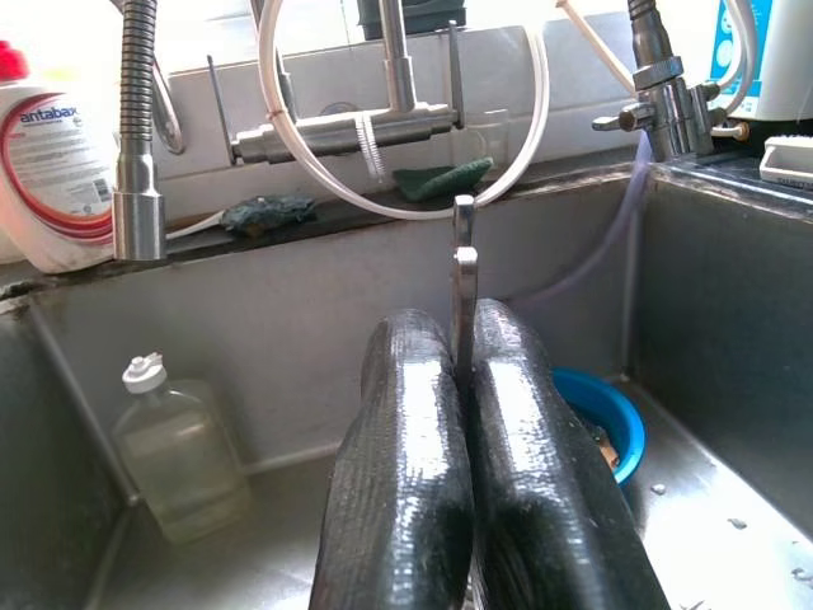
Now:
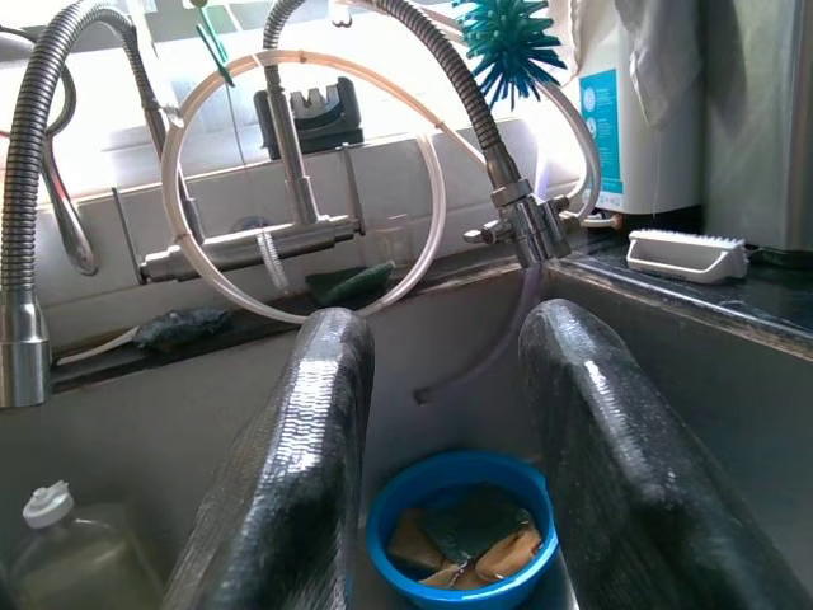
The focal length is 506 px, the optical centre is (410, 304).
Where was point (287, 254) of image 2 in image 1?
[383, 143]
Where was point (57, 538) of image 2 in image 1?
[153, 405]
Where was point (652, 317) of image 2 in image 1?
[788, 230]
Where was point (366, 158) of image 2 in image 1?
[468, 43]
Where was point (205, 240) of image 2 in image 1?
[298, 122]
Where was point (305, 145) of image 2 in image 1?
[406, 23]
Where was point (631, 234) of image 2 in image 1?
[768, 141]
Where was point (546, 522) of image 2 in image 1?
[626, 440]
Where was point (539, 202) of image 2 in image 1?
[688, 86]
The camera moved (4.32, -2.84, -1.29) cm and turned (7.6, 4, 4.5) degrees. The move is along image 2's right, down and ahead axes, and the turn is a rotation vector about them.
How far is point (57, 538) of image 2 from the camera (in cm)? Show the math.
Same point in image 1: (153, 405)
Lens distortion: small
With the camera's turn undone = (153, 405) rotated by (-7.6, -4, -4.5) degrees = (108, 506)
Shift in x = 108 - 57 = 51 px
Pixels from centre = 108 - 410 = -302 px
Depth = (focal length · move right - pixels from centre · move ahead) / shift = (506 · 4.32 - (-302) · (-1.29)) / 51 = (2185.92 - 389.58) / 51 = 1796.34 / 51 = 35.2 cm
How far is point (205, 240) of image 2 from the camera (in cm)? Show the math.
Same point in image 1: (298, 122)
Lens distortion: small
With the camera's turn undone = (298, 122) rotated by (-7.6, -4, -4.5) degrees = (254, 202)
Shift in x = 254 - 205 = 49 px
Pixels from centre = 254 - 410 = -156 px
Depth = (focal length · move right - pixels from centre · move ahead) / shift = (506 · 4.32 - (-156) · (-1.29)) / 49 = (2185.92 - 201.24) / 49 = 1984.68 / 49 = 40.5 cm
